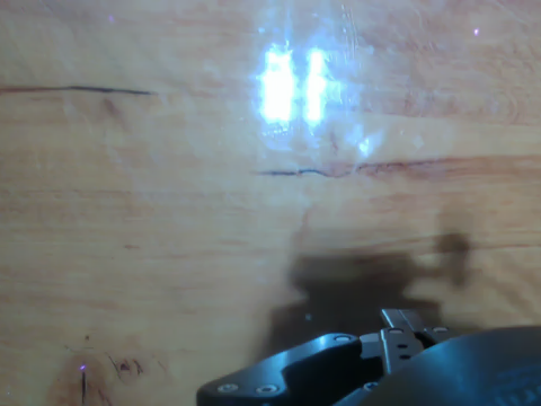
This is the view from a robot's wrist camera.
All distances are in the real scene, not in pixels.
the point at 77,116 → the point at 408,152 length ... 10.8 inches
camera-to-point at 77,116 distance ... 17.2 inches
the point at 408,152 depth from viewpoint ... 16.2 inches
